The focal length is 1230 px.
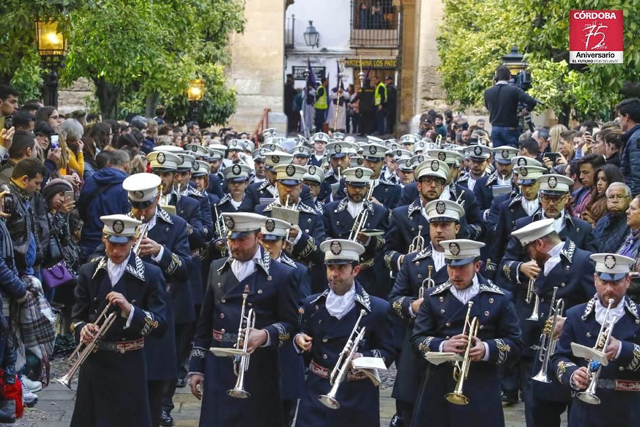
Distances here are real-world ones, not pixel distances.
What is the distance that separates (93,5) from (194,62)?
35.1ft

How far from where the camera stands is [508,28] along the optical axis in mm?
22328

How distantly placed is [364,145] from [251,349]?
9056 millimetres

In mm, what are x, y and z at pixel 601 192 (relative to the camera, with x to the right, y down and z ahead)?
(2761, -203, 12109)

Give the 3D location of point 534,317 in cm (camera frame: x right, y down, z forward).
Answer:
(170, 82, 978)

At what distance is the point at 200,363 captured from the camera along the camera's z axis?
865 cm

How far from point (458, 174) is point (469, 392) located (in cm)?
764

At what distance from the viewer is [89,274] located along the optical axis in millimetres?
8539

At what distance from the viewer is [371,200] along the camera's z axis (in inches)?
523

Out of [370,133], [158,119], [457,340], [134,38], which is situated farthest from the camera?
[370,133]

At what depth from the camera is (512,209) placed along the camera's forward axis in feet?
40.2

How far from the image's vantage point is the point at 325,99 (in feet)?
138

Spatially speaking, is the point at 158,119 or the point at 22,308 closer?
the point at 22,308

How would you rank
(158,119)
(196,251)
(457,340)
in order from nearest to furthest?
(457,340)
(196,251)
(158,119)

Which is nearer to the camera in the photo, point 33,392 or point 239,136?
point 33,392

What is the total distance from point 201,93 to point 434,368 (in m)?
19.4

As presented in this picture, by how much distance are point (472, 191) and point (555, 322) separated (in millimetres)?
5306

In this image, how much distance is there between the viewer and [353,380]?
8.31 meters

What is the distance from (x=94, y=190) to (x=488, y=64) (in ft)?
50.0

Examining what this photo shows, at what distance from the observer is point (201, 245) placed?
11.9 meters

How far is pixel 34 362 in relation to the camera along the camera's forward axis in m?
10.1

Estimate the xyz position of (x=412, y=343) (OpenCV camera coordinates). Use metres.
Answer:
(0.64, 0.90, 8.54)
